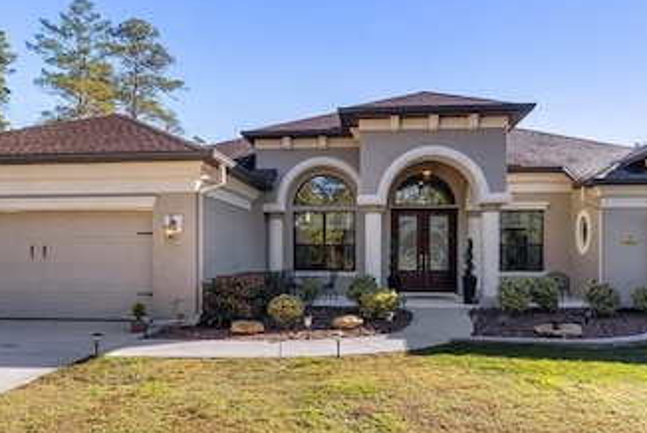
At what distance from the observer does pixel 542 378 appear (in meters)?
6.48

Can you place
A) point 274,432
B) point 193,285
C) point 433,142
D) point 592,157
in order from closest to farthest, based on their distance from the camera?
point 274,432, point 193,285, point 433,142, point 592,157

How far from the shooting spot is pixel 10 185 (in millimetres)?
11652

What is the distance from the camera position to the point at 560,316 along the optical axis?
1093 centimetres

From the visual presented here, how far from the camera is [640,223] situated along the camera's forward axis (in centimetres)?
1252

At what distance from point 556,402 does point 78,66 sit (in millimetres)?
32447

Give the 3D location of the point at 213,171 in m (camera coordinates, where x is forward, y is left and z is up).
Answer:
(11.60, 2.52, 0.99)

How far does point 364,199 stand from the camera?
42.3 ft

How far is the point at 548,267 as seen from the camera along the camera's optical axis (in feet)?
48.9

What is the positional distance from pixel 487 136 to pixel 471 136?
40 cm

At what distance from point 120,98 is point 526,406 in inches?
1212

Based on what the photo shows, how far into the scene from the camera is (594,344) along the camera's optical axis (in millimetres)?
8577

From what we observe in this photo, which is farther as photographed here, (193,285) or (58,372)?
(193,285)

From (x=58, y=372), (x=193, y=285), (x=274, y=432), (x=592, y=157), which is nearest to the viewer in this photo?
(x=274, y=432)

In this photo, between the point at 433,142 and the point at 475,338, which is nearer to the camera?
the point at 475,338

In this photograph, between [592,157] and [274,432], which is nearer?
[274,432]

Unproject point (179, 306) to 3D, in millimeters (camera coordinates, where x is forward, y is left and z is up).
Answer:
(10833, 3159, -2042)

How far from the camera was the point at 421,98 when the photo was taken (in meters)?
14.3

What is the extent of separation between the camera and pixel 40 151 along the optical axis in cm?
1139

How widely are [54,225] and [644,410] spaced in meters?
11.9

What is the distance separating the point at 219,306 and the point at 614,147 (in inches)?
607

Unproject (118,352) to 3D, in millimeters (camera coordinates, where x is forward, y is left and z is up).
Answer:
(8340, 3493, -2358)

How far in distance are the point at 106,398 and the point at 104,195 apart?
6.46 m
